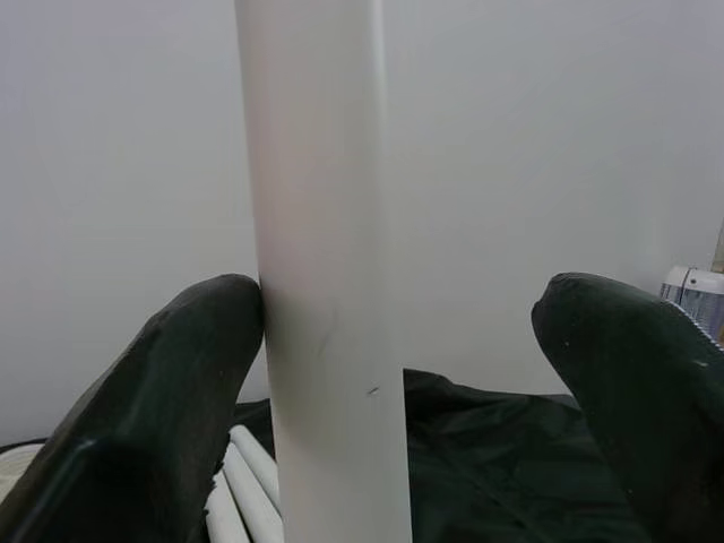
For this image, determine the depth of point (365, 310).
94 millimetres.

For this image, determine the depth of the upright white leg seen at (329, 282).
92 millimetres.

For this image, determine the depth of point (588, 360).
79 millimetres.

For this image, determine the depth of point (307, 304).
93 millimetres.

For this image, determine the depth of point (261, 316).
98 millimetres.

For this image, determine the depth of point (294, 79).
87 millimetres.

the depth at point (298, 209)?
90 millimetres.

